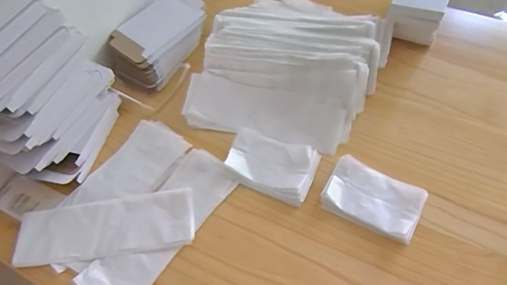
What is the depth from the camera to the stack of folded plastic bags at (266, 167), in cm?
58.6
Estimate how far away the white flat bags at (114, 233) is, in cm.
54.3
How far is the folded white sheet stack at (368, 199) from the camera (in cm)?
54.6
